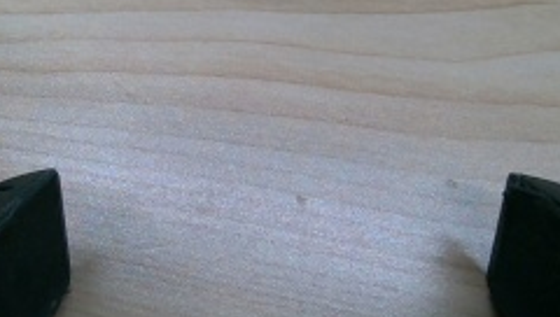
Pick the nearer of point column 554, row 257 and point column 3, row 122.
Point column 554, row 257.
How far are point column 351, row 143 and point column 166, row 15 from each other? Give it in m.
0.058 meters.
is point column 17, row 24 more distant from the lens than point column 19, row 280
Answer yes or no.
Yes.
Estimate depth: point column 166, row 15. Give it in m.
0.131 meters.
